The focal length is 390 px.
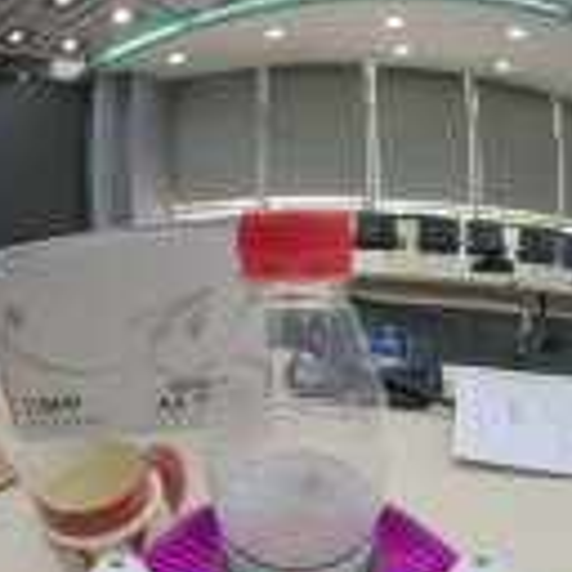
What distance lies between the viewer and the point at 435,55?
388.7cm

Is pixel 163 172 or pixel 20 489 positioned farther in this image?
pixel 163 172

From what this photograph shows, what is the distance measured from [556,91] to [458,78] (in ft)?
4.883

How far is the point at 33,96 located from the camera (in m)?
3.073

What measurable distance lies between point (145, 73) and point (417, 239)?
409.7cm

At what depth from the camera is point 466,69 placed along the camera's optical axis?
4138 millimetres

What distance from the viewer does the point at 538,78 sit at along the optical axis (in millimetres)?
3689

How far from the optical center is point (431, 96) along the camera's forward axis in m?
4.521

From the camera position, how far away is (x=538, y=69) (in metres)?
3.396

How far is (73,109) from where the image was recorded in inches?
146.19

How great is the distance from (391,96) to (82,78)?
3886mm

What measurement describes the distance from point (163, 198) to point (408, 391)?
16.440ft

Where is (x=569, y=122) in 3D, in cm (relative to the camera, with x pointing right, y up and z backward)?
(400.7, 262.0, -412.9)

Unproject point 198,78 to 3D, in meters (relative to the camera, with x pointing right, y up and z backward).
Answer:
(-1.249, 3.037, -4.929)

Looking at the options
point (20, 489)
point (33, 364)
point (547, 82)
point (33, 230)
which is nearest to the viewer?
point (20, 489)

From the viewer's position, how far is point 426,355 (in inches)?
19.94

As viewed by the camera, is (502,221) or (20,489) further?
(502,221)

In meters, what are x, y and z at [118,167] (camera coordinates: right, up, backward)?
(-2.010, 1.500, -4.276)

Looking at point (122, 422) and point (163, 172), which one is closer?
point (122, 422)

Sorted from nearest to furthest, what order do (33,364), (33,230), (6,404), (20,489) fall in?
(20,489), (33,364), (6,404), (33,230)

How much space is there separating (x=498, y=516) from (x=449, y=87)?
550.7 cm

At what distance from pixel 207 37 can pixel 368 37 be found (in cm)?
172.5

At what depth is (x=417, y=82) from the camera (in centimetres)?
451.7
